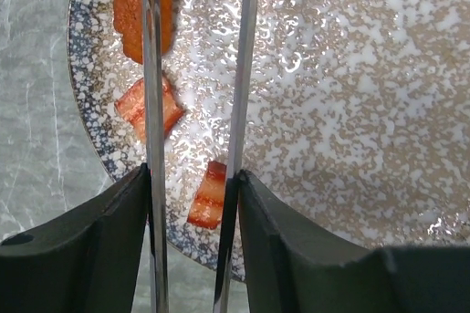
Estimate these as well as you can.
Operator: With a tolerance of 27 millimetres, is the gripper pointed at the food @ (205,211)?
Robot: no
Operator: Does the round silvery speckled plate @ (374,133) appear on the left or right relative to the tool tip?
Robot: right
Operator: find the forward offset of the food @ (205,211) from the fingertips along the gripper's axis
Robot: about 11 millimetres
Operator: How far forward of the tool tip is the round silvery speckled plate, along the tool axis?
Robot: about 37 millimetres
